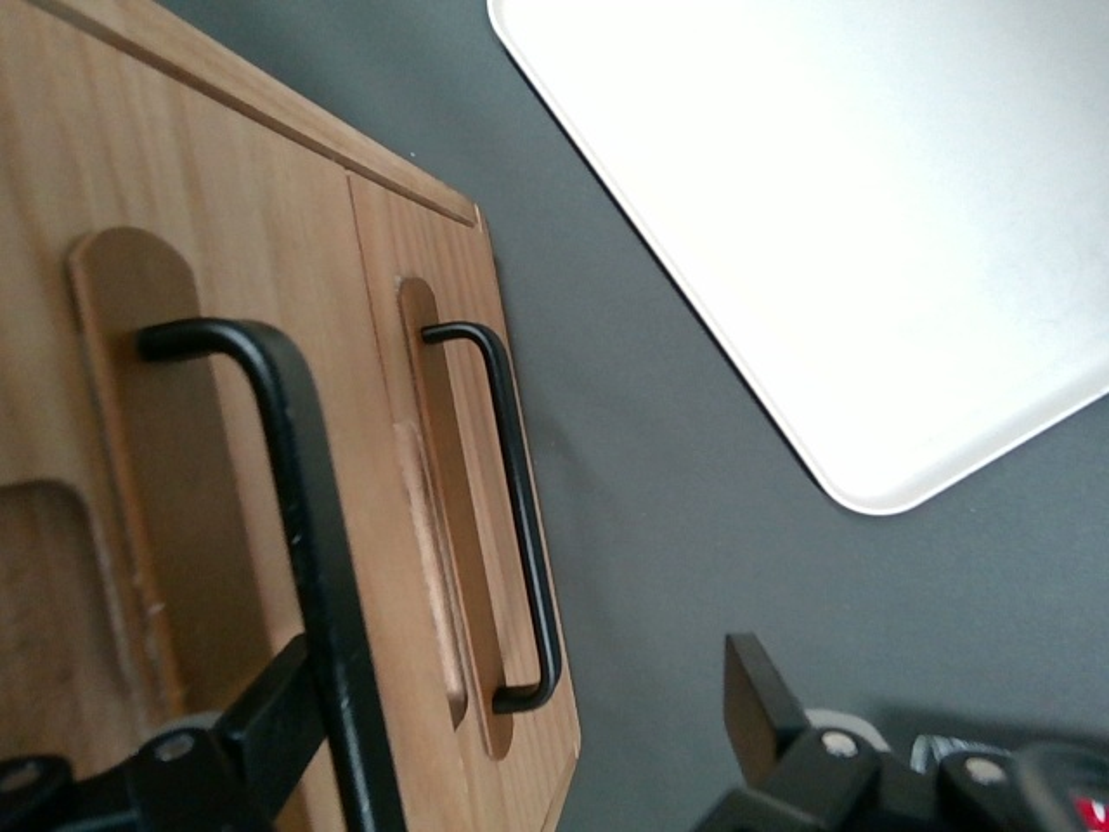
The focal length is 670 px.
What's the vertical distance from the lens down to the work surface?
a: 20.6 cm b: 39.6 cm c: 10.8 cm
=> b
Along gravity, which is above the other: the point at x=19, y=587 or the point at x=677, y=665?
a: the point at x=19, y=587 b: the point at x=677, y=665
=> a
